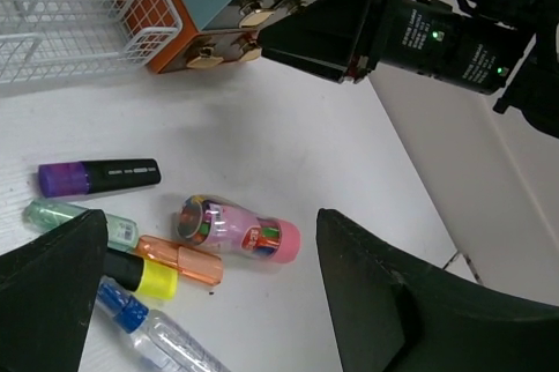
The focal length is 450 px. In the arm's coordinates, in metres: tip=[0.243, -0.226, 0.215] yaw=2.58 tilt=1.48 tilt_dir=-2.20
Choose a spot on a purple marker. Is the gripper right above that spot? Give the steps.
Purple marker: at (80, 177)
Where the gripper would land: (15, 332)
Offset right in the picture ≈ 0.015 m
Offset up in the picture ≈ 0.113 m
Picture right, in the arm's axes = (cos(yaw), sin(yaw)) = (cos(2.58), sin(2.58)) = (-0.846, 0.533)
Picture up, in the arm's axes = (-sin(yaw), cos(yaw)) = (-0.533, -0.846)
Move = offset right × picture right + offset up × picture up = 0.015 × (-0.846, 0.533) + 0.113 × (-0.533, -0.846) = (-0.073, -0.088) m
Goal = tip + move = (0.243, -0.226) + (-0.073, -0.088) = (0.170, -0.314) m
Length of the move = √((-0.073)² + (-0.088)²) = 0.114 m
Lined up (within 0.02 m)? 0.114 ≥ 0.02, so no
